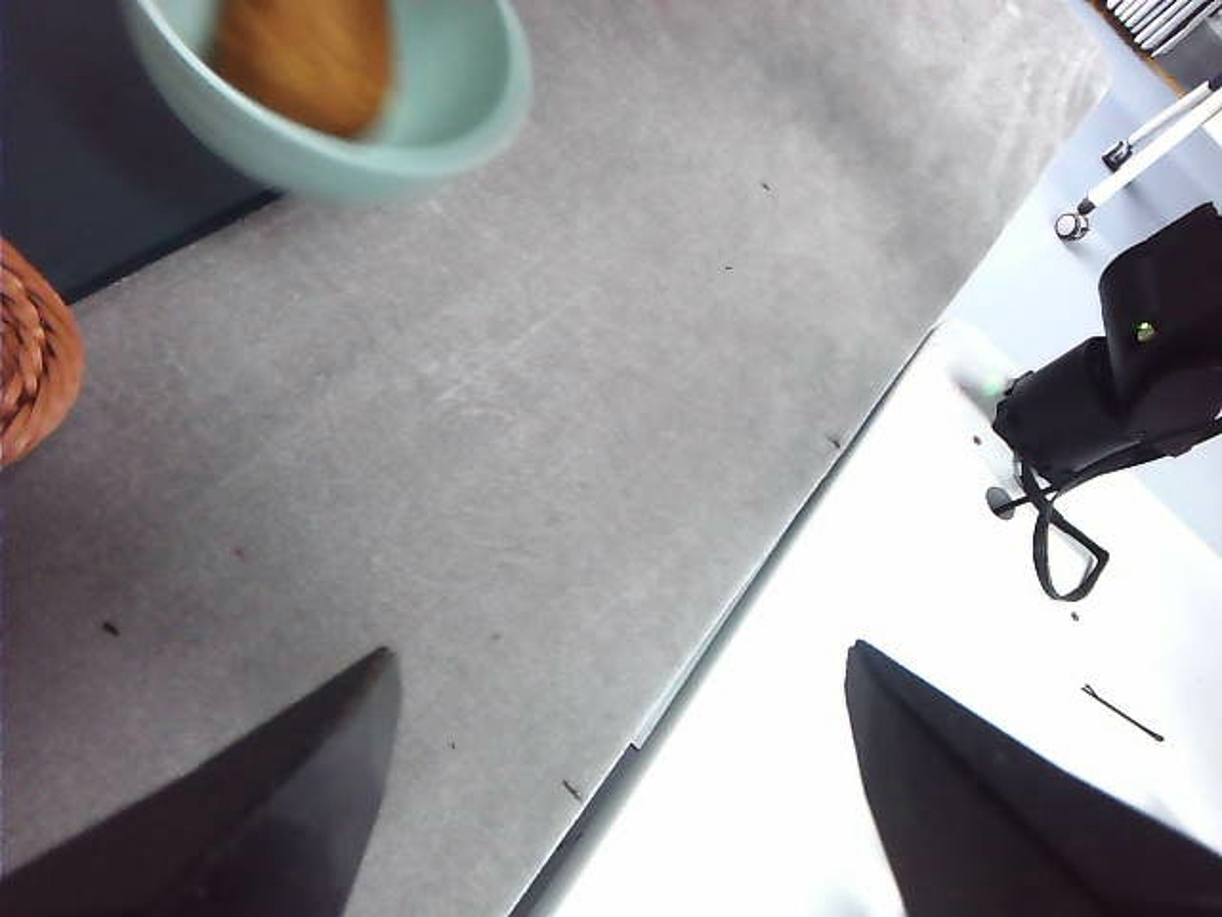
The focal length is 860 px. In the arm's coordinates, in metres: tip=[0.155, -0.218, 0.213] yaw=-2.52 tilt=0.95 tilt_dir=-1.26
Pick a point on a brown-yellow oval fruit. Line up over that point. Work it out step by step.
Brown-yellow oval fruit: at (312, 58)
Where the gripper would land: (393, 840)
Offset right in the image ≈ -0.075 m
Offset up in the image ≈ 0.258 m
Image right, in the arm's axes = (cos(yaw), sin(yaw)) = (cos(-2.52), sin(-2.52)) = (-0.813, -0.582)
Image up, in the arm's axes = (-sin(yaw), cos(yaw)) = (0.582, -0.813)
Move = offset right * image right + offset up * image up = -0.075 * (-0.813, -0.582) + 0.258 * (0.582, -0.813) = (0.211, -0.166) m
Target = tip + move = (0.155, -0.218) + (0.211, -0.166) = (0.366, -0.384) m
Length of the move = sqrt(0.211^2 + (-0.166)^2) = 0.268 m
Lined up before moving (within 0.02 m)? 0.268 >= 0.02, so no
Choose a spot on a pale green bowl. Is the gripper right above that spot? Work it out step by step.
Pale green bowl: at (455, 106)
Where the gripper would land: (393, 840)
Offset right in the image ≈ -0.019 m (as if seen from straight overhead; perspective puts the point's pixel right of the landing spot)
Offset up in the image ≈ 0.273 m
Image right, in the arm's axes = (cos(yaw), sin(yaw)) = (cos(-2.52), sin(-2.52)) = (-0.813, -0.582)
Image up, in the arm's axes = (-sin(yaw), cos(yaw)) = (0.582, -0.813)
Move = offset right * image right + offset up * image up = -0.019 * (-0.813, -0.582) + 0.273 * (0.582, -0.813) = (0.174, -0.211) m
Target = tip + move = (0.155, -0.218) + (0.174, -0.211) = (0.329, -0.429) m
Length of the move = sqrt(0.174^2 + (-0.211)^2) = 0.273 m
Lined up (within 0.02 m)? 0.273 >= 0.02, so no
